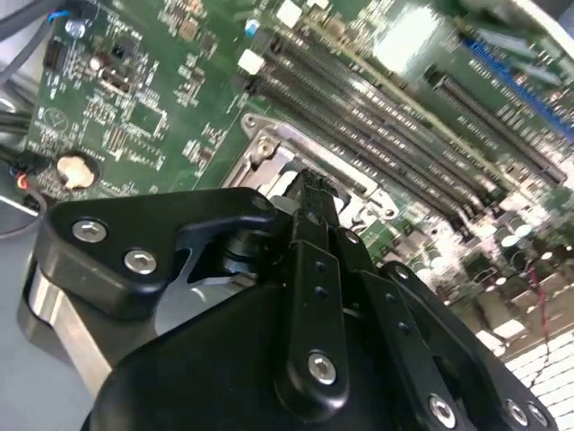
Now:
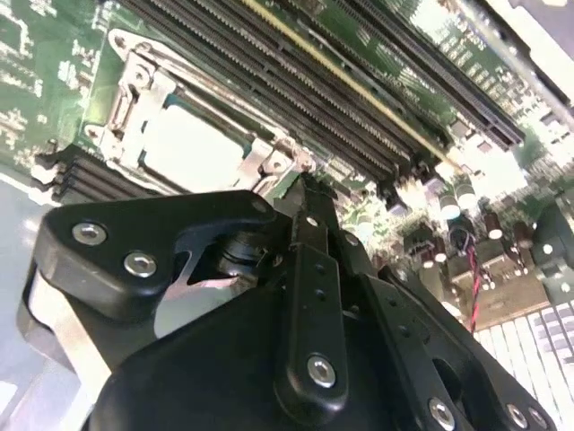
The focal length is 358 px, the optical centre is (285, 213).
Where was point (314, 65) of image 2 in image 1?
[409, 134]
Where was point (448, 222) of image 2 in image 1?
[505, 249]
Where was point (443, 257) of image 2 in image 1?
[503, 280]
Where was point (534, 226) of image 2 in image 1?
[570, 248]
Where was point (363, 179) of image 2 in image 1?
[435, 220]
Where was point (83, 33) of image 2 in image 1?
[217, 117]
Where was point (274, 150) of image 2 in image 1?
[368, 202]
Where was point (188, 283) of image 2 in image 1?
on the gripper
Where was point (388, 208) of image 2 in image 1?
[466, 241]
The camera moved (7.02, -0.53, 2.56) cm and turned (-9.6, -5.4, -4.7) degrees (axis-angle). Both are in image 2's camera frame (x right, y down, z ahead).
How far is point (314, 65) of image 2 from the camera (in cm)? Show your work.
Same point in image 1: (409, 134)
Lens distortion: small
With the camera's turn undone = (409, 134) rotated by (9.6, 5.4, 4.7) degrees = (465, 77)
Shift in x = 465 - 314 = 151 px
Pixels from centre = 465 - 285 = 180 px
Depth = (focal length * move right - pixels from centre * move ahead) / shift = (358 * 7.02 - 180 * 2.56) / 151 = (2513.16 - 460.8) / 151 = 2052.36 / 151 = 13.6 cm
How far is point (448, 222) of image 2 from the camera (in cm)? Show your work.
Same point in image 1: (505, 249)
Lens distortion: small
With the camera's turn undone = (505, 249) rotated by (9.6, 5.4, 4.7) degrees = (551, 210)
Shift in x = 551 - 448 = 103 px
Pixels from centre = 551 - 285 = 266 px
Depth = (focal length * move right - pixels from centre * move ahead) / shift = (358 * 7.02 - 266 * 2.56) / 103 = (2513.16 - 680.96) / 103 = 1832.2 / 103 = 17.8 cm
